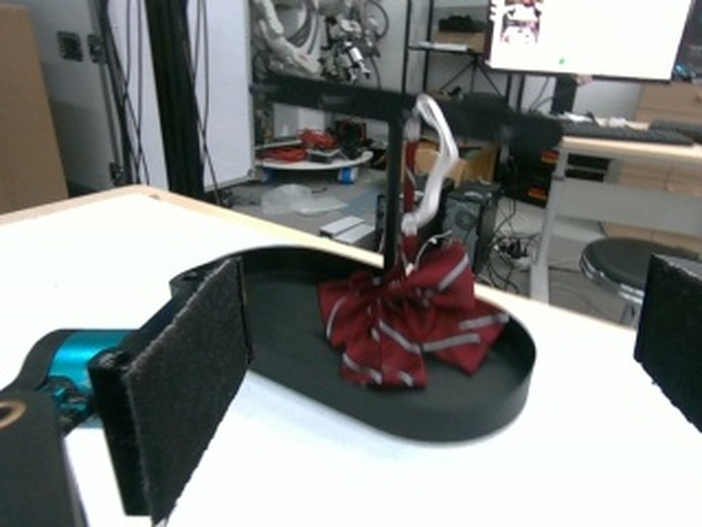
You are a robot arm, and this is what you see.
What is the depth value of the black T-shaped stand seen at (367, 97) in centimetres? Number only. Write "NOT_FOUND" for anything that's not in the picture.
35.2
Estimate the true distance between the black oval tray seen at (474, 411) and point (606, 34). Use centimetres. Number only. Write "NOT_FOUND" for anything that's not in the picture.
161.9
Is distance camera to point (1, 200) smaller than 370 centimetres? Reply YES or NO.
YES
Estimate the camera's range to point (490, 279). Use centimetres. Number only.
190.3
